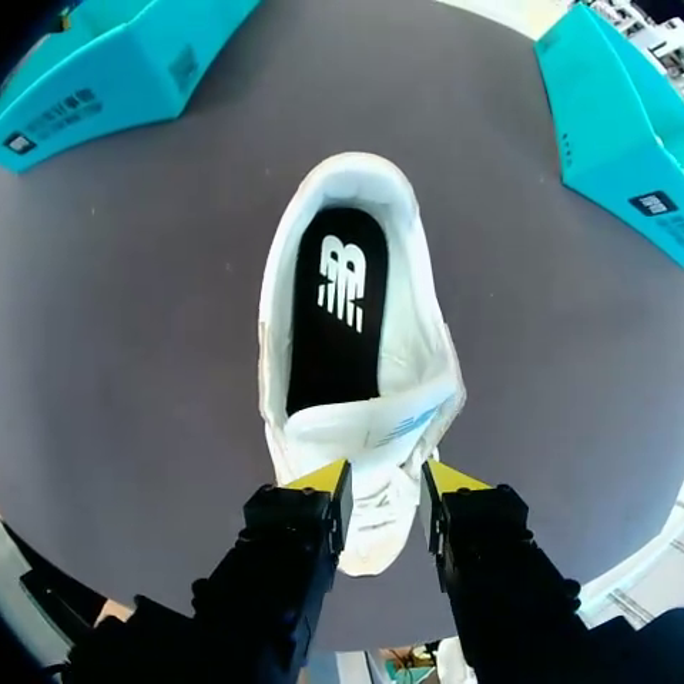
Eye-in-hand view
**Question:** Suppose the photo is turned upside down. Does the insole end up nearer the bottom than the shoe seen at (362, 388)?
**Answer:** yes

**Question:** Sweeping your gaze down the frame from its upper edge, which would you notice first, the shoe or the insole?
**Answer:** the insole

